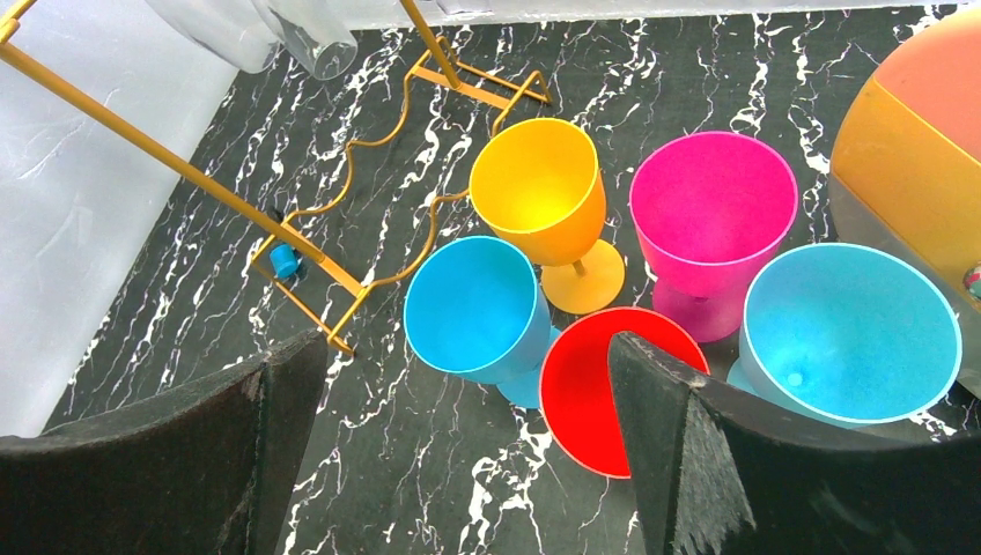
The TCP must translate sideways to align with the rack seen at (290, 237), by 17.6 centimetres left.
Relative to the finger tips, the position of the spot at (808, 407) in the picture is lower.
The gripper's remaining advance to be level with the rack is 25.3 centimetres.
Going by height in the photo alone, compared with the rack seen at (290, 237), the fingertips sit lower.
